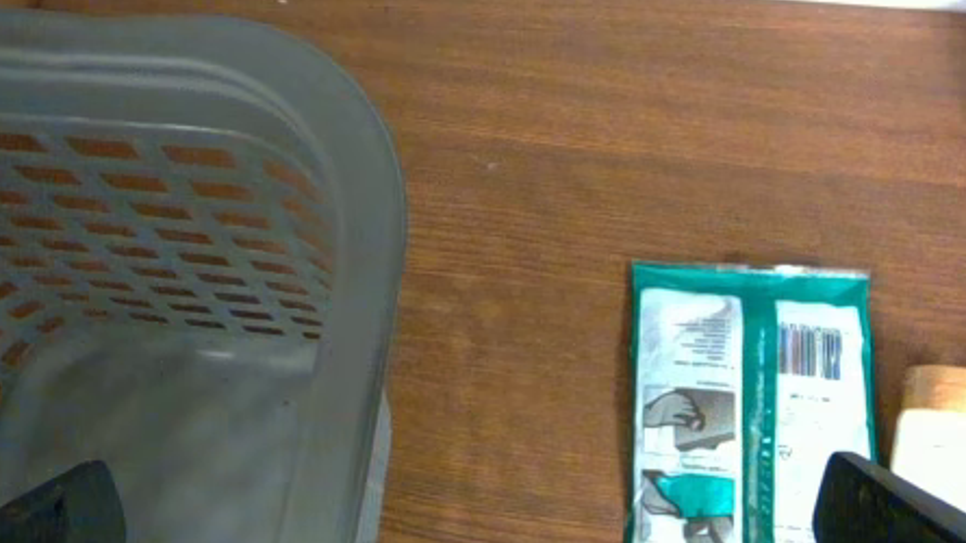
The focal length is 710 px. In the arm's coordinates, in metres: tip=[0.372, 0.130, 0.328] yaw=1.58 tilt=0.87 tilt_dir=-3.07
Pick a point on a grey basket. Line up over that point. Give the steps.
Grey basket: at (92, 194)
Spot straight below the gripper: (511, 541)
Gap right in the picture ≈ -0.157 m
Gap up in the picture ≈ 0.119 m
Picture right, in the arm's axes = (cos(yaw), sin(yaw)) = (cos(1.58), sin(1.58)) = (-0.009, 1.000)
Picture up, in the arm's axes = (-sin(yaw), cos(yaw)) = (-1.000, -0.009)
Move = gap right × picture right + gap up × picture up = -0.157 × (-0.009, 1.000) + 0.119 × (-1.000, -0.009) = (-0.118, -0.158) m
New position = tip + move = (0.372, 0.130) + (-0.118, -0.158) = (0.254, -0.028) m
Length of the move = √((-0.118)² + (-0.158)²) = 0.197 m
Lined up already (within 0.02 m)? 0.197 ≥ 0.02, so no
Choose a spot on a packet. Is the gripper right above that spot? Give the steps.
Packet: at (754, 335)
Spot straight below the gripper: (511, 541)
Gap right in the picture ≈ 0.148 m
Gap up in the picture ≈ 0.115 m
Picture right, in the arm's axes = (cos(yaw), sin(yaw)) = (cos(1.58), sin(1.58)) = (-0.009, 1.000)
Picture up, in the arm's axes = (-sin(yaw), cos(yaw)) = (-1.000, -0.009)
Move = gap right × picture right + gap up × picture up = 0.148 × (-0.009, 1.000) + 0.115 × (-1.000, -0.009) = (-0.116, 0.147) m
New position = tip + move = (0.372, 0.130) + (-0.116, 0.147) = (0.256, 0.277) m
Length of the move = √((-0.116)² + 0.147²) = 0.187 m
Lined up (within 0.02 m)? 0.187 ≥ 0.02, so no
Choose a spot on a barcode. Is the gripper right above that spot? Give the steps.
Barcode: at (810, 344)
Spot straight below the gripper: (511, 541)
Gap right in the picture ≈ 0.180 m
Gap up in the picture ≈ 0.108 m
Picture right, in the arm's axes = (cos(yaw), sin(yaw)) = (cos(1.58), sin(1.58)) = (-0.009, 1.000)
Picture up, in the arm's axes = (-sin(yaw), cos(yaw)) = (-1.000, -0.009)
Move = gap right × picture right + gap up × picture up = 0.180 × (-0.009, 1.000) + 0.108 × (-1.000, -0.009) = (-0.110, 0.179) m
New position = tip + move = (0.372, 0.130) + (-0.110, 0.179) = (0.262, 0.309) m
Length of the move = √((-0.110)² + 0.179²) = 0.210 m
Lined up (within 0.02 m)? 0.210 ≥ 0.02, so no
